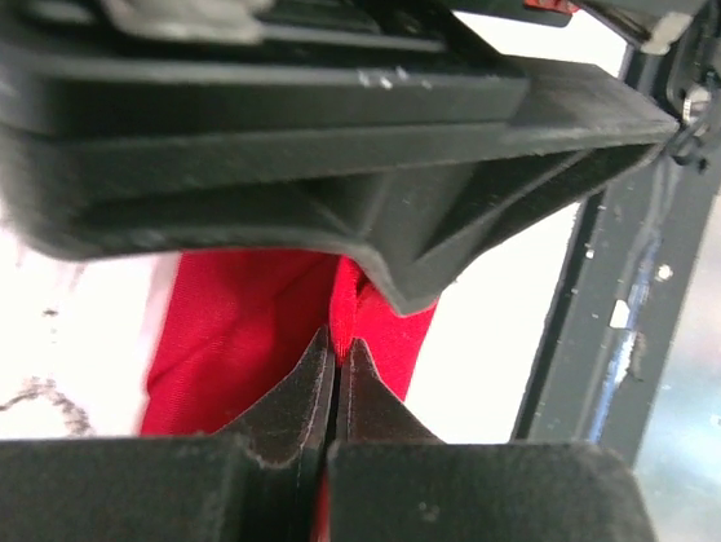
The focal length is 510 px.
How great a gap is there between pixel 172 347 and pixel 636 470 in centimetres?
32.8

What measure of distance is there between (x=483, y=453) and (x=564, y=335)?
0.26m

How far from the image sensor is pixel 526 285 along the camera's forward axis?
0.24 meters

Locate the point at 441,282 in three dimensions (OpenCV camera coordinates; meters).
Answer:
(0.021, 0.003, 0.130)

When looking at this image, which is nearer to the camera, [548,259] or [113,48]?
[113,48]

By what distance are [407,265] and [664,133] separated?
0.177 feet

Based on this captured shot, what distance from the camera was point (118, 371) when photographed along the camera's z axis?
0.453 feet

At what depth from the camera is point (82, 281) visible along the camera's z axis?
130 millimetres

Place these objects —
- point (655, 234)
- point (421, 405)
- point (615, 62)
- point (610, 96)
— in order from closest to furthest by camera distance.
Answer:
point (610, 96) → point (421, 405) → point (615, 62) → point (655, 234)

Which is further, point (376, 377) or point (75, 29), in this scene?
point (376, 377)

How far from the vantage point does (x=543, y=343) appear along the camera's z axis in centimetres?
25.6

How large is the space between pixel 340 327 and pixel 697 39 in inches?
11.20

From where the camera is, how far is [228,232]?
0.05 metres

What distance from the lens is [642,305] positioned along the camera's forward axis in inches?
11.96

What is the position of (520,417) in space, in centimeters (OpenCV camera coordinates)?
(8.1, 7.4, 25.4)

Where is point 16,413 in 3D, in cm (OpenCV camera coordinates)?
(-8.6, 3.6, 12.5)

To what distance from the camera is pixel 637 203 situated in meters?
0.29

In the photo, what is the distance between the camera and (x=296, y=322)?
16.3cm

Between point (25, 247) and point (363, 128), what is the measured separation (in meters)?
0.11

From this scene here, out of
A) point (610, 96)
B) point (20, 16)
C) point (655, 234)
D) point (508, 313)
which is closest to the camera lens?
point (20, 16)

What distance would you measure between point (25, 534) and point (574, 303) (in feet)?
0.90

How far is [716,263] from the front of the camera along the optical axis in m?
0.36
